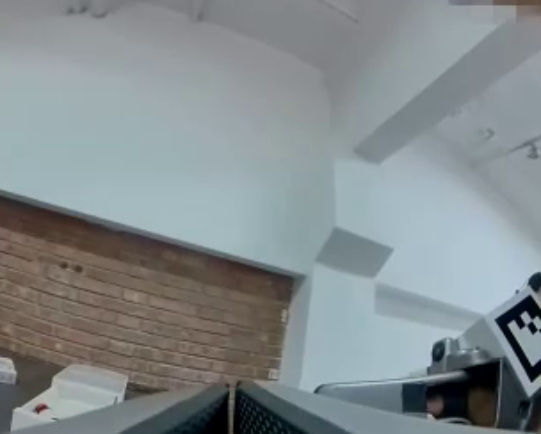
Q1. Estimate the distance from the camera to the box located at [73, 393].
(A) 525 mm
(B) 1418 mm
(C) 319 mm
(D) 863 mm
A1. A

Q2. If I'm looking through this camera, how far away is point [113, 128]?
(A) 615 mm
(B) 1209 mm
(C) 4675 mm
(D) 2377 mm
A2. B

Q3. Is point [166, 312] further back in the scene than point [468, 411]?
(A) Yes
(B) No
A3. A

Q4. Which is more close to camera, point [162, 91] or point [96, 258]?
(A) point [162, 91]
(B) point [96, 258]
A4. B

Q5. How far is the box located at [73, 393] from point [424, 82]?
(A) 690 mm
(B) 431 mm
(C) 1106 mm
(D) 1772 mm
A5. D

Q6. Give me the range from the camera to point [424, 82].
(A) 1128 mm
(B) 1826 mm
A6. A

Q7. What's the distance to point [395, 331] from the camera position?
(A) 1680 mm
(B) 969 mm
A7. A

